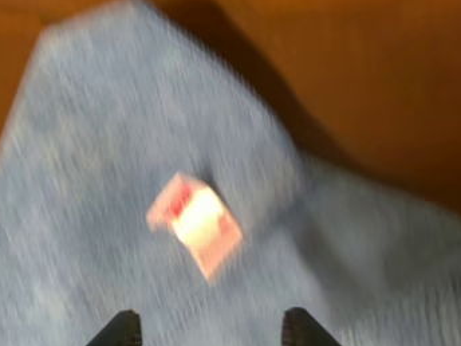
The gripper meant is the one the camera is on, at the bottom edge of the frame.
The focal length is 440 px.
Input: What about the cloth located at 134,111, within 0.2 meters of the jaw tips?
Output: Yep
